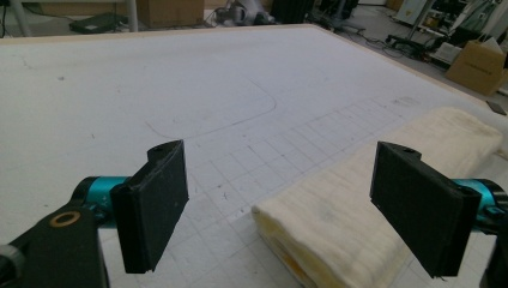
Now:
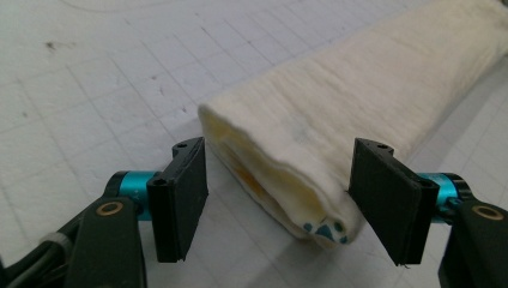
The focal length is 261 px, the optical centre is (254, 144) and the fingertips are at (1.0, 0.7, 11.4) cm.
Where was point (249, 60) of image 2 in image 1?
[284, 170]
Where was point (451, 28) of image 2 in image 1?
[437, 137]
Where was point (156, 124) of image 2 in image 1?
[224, 222]
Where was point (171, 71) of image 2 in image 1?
[231, 181]
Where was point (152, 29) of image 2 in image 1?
[215, 149]
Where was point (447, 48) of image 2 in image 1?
[434, 156]
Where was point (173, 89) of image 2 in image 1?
[233, 194]
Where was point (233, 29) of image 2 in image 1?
[270, 145]
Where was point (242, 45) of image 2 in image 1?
[278, 158]
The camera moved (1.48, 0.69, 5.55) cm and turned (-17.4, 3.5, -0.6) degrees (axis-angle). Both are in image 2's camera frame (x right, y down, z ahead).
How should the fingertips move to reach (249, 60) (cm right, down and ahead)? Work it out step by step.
In image 1: (284, 170)
Lens distortion: small
Without the rotation = (284, 170) rotated by (17.4, -3.5, 0.6) degrees = (268, 90)
Parallax in y = 90 - 60 = 30 px
Pixels from centre = 90 - 144 = -54 px
Depth = (focal length · move down - pixels from centre · move ahead) / parallax = (261 · 0.69 - (-54) · 5.55) / 30 = (180.09 - (-299.7)) / 30 = 479.79 / 30 = 16.0 cm
Right of the camera = (x - centre x) · depth / focal length = (249 - 254) · 16.0 / 261 = -0.3 cm
Down from the camera = (y - centre y) · depth / focal length = (60 - 144) · 16.0 / 261 = -5.1 cm
From the fingertips = (right, down, depth) - fingertips = (-0.3, -5.1, 16.0) - (1.0, 0.7, 11.4) = (-1.3, -5.8, 4.6) cm
If I closed now, would that point be between the fingertips? no
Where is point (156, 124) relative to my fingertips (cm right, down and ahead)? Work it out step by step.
In image 1: (224, 222)
Lens distortion: small
Without the rotation = (224, 222) rotated by (17.4, -3.5, 0.6) degrees = (209, 140)
Parallax in x = 209 - 156 = 53 px
Pixels from centre = 209 - 254 = -45 px
Depth = (focal length · move right - pixels from centre · move ahead) / parallax = (261 · 1.48 - (-45) · 5.55) / 53 = (386.28 - (-249.75)) / 53 = 636.03 / 53 = 12.0 cm
Right of the camera = (x - centre x) · depth / focal length = (156 - 254) · 12.0 / 261 = -4.5 cm
Down from the camera = (y - centre y) · depth / focal length = (124 - 144) · 12.0 / 261 = -0.9 cm
From the fingertips = (right, down, depth) - fingertips = (-4.5, -0.9, 12.0) - (1.0, 0.7, 11.4) = (-5.5, -1.6, 0.6) cm
If I closed now, would that point be between the fingertips? no
